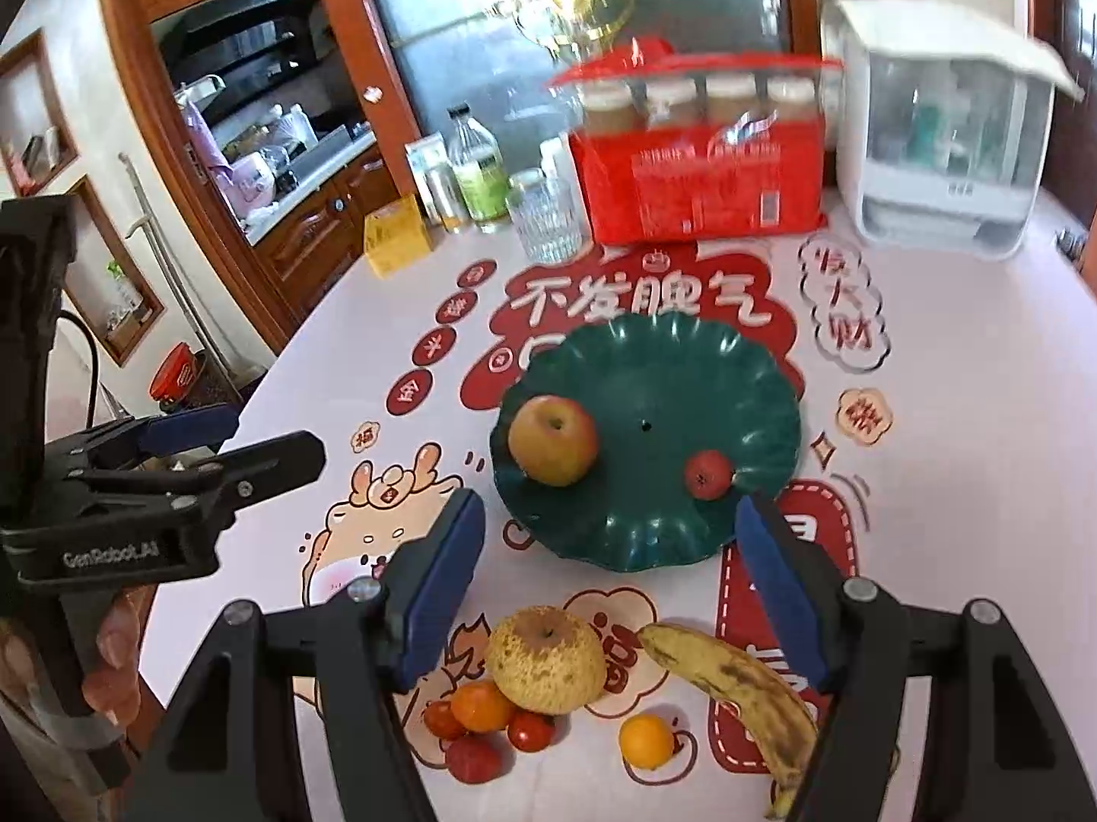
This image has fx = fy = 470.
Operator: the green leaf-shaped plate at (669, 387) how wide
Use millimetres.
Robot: 234 mm
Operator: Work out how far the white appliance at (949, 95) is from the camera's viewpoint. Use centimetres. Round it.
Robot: 32 cm
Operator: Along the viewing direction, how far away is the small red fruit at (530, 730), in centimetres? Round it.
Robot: 21 cm
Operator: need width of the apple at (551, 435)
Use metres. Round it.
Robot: 0.06 m
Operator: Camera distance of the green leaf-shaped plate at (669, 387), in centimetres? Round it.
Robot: 39 cm
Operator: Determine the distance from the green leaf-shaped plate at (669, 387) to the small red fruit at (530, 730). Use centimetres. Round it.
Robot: 28 cm
